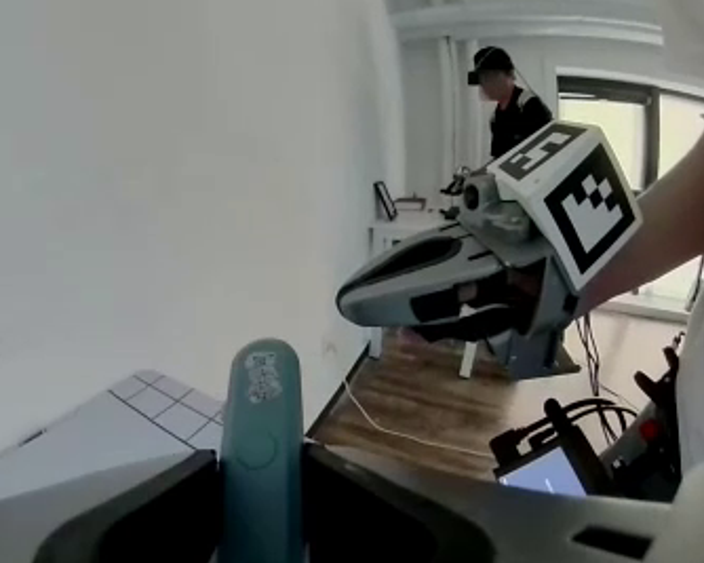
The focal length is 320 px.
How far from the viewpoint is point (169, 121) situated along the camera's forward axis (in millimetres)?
438

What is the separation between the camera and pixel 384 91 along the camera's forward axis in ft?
5.632

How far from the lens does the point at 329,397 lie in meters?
1.338

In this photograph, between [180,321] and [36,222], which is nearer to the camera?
[36,222]

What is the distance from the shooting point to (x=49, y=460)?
229 millimetres

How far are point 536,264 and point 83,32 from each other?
56.1 cm

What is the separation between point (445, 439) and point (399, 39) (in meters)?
2.518

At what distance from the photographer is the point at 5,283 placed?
224 mm

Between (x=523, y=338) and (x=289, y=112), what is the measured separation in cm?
80.4

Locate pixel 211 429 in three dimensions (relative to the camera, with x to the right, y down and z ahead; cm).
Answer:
(-16.7, 18.8, 34.5)

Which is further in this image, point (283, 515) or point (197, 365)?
point (197, 365)

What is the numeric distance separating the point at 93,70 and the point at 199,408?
0.505 metres

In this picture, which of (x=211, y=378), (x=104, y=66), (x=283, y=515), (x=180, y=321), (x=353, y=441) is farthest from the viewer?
(x=353, y=441)

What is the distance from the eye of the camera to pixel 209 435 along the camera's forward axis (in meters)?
0.335

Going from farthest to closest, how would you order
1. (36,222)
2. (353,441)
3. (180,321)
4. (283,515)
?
(353,441) > (180,321) > (36,222) > (283,515)

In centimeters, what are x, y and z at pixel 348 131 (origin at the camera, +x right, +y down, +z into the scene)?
(0.8, -58.5, 121.5)

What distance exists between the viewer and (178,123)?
455 millimetres

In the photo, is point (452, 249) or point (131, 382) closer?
point (452, 249)

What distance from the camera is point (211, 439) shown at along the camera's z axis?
1.079 ft

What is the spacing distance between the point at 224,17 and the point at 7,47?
1.493ft

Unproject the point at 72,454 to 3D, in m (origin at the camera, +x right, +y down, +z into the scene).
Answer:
(-0.319, 0.213, 0.250)

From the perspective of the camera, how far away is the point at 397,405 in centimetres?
144.1

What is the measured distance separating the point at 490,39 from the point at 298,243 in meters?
2.283
